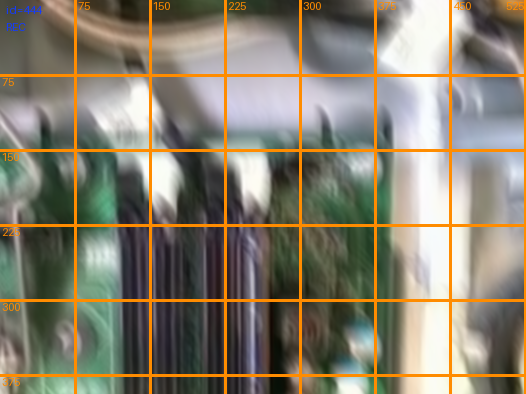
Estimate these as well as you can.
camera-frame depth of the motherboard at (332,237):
0.194 meters.
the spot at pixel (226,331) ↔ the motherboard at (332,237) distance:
0.037 meters.
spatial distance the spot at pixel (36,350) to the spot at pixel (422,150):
0.111 meters.
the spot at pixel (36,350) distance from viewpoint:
0.189 meters.
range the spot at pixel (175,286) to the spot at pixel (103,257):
0.020 meters.
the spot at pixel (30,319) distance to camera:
0.182 meters.
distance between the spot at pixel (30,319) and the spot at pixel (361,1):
0.113 meters.
